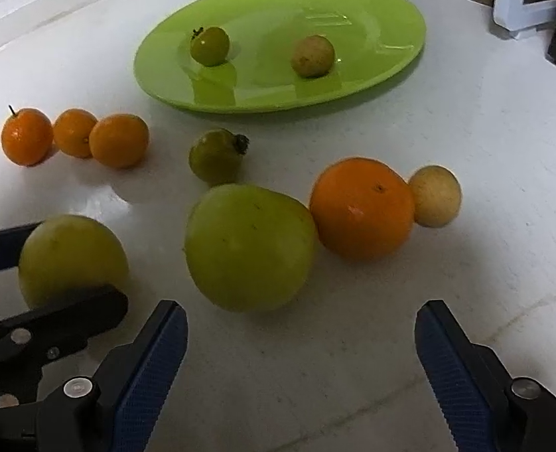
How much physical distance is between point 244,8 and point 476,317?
1.036ft

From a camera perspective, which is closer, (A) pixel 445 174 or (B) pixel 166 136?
(A) pixel 445 174

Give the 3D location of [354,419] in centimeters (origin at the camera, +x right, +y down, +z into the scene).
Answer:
(2.6, 6.8, 13.0)

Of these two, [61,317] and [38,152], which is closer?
[61,317]

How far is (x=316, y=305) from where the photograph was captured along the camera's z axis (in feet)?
0.526

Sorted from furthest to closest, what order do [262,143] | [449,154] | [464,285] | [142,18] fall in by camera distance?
[142,18] > [262,143] > [449,154] > [464,285]

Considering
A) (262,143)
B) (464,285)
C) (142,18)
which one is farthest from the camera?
(142,18)

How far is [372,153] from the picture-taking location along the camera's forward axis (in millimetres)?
207

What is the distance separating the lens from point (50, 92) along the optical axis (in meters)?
0.313

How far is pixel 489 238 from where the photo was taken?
16.5cm

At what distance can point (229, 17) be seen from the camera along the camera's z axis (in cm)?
32.5

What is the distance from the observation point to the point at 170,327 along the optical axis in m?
0.107

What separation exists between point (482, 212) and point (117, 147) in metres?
0.191

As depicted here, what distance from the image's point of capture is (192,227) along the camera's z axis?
0.463 ft

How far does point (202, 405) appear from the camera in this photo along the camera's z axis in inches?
5.55

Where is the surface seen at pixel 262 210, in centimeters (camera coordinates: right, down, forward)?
(-0.5, -0.5, 13.6)

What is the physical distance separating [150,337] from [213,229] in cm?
4.8

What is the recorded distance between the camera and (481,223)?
170 mm

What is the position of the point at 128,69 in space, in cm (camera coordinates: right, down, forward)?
(-12.7, -12.9, 30.9)

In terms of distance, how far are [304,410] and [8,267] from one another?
0.138m

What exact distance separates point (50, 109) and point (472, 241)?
0.320 m

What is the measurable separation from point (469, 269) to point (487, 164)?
0.219ft

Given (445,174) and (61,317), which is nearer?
(61,317)
